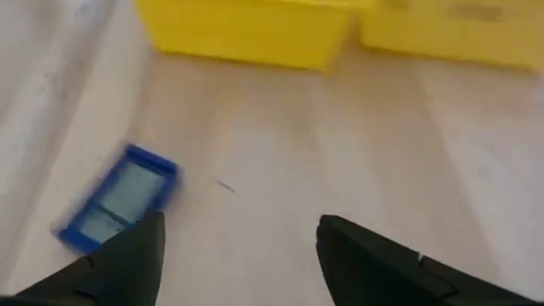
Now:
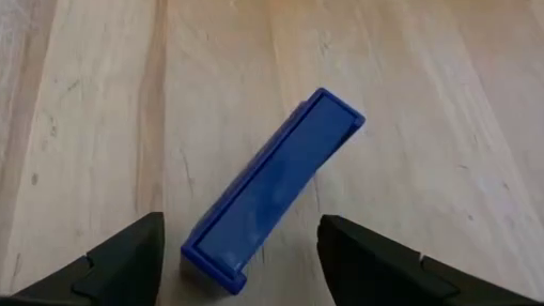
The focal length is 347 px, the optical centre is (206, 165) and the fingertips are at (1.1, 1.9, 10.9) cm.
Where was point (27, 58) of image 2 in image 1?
[52, 145]
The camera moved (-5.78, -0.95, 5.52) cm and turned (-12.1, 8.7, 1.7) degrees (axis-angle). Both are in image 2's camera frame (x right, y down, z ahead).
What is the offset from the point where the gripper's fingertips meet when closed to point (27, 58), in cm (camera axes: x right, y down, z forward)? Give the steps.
In image 1: (52, 145)
Lens distortion: small
Without the rotation = (52, 145) rotated by (12.1, -8.7, -1.7) degrees = (-25, 70)
Parallax in x = -25 − 27 = -52 px
Pixels from centre = -25 − 206 = -231 px
Depth = (focal length × move right − pixels from centre × move ahead) / parallax = (347 × (-5.78) − (-231) × 5.52) / (-52) = (-2005.66 − (-1275.12)) / (-52) = -730.54 / (-52) = 14.0 cm
Right of the camera = (x − centre x) × depth / focal length = (27 − 206) × 14.0 / 347 = -7.2 cm
Down from the camera = (y − centre y) × depth / focal length = (58 − 165) × 14.0 / 347 = -4.3 cm
Offset = (right, down, depth) − fingertips = (-7.2, -4.3, 14.0) − (1.1, 1.9, 10.9) = (-8.3, -6.2, 3.1) cm
Would the fingertips close on that exact spot? no
